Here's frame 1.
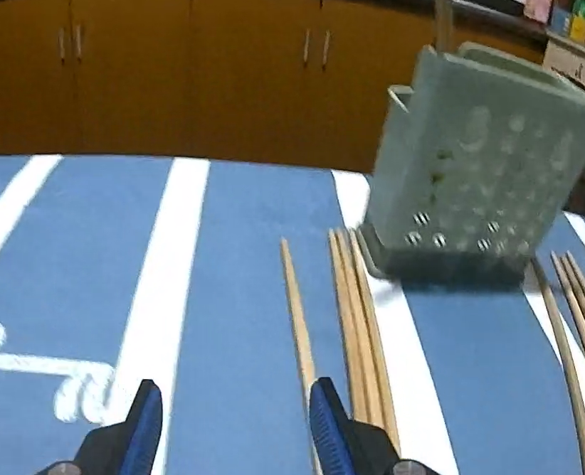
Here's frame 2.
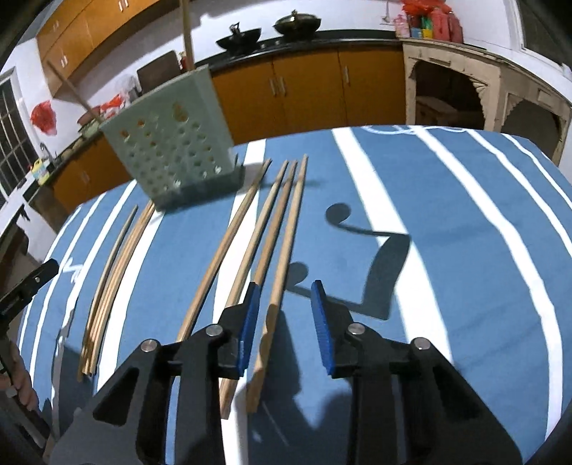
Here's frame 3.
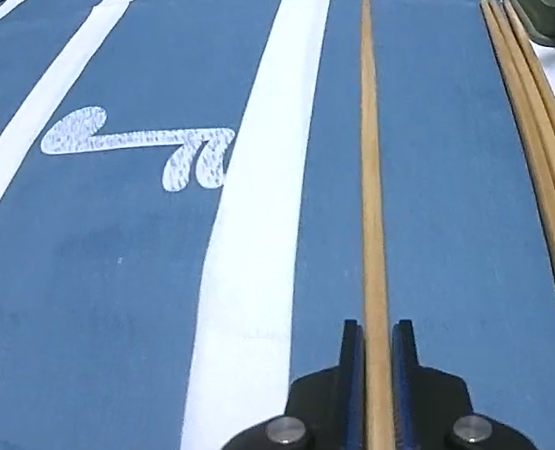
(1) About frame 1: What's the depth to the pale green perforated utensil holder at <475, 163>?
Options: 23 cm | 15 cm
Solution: 23 cm
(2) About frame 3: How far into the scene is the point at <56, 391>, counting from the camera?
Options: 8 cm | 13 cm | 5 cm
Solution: 13 cm
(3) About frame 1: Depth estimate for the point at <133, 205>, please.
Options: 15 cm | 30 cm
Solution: 30 cm
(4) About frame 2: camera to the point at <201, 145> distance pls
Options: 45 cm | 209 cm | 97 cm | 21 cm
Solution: 21 cm
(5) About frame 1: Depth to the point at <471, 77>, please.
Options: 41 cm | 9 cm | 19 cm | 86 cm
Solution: 19 cm
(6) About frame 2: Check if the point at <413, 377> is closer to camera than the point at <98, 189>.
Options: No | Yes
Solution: Yes
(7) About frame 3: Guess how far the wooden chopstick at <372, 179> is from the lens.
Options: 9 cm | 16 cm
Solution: 16 cm
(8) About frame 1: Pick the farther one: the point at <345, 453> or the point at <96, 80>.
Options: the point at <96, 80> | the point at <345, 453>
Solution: the point at <96, 80>
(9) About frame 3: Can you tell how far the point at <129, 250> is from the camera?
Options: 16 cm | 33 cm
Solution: 16 cm
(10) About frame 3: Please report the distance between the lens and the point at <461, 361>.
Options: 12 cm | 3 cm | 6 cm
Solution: 12 cm
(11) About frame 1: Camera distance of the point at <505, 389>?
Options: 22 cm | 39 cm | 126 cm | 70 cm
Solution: 22 cm
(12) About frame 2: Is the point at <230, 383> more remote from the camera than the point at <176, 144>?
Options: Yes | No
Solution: No
